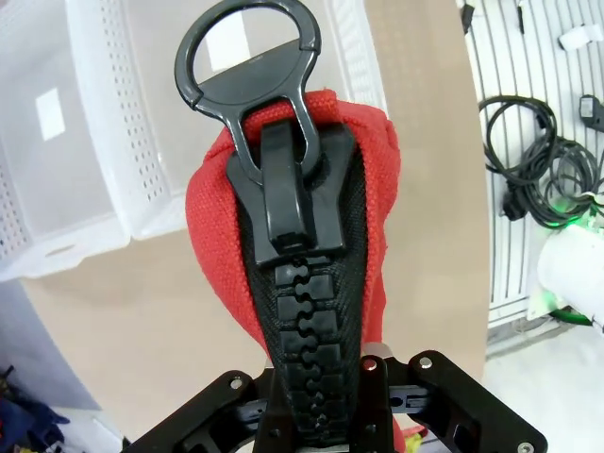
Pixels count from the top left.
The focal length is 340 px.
(1) How far does the camera sit from the basket at (104, 141)? No need to be exact.
Solution: approximately 23 cm
(2) How far does the camera sit from point (276, 404)? No need to be exact.
Solution: approximately 9 cm
(3) How far does the camera sit from point (432, 353)? No need to be exact.
Solution: approximately 11 cm
(4) How far does the camera sit from point (476, 354)? No need to be exact.
Solution: approximately 40 cm
(5) How far does the camera sit from point (194, 113)? No need to be exact.
Solution: approximately 29 cm
(6) How far does the camera sit from point (508, 400)? No need to be exact.
Solution: approximately 128 cm
(7) How far away from the viewer does point (461, 27) sit? No need to be exact.
Solution: approximately 26 cm
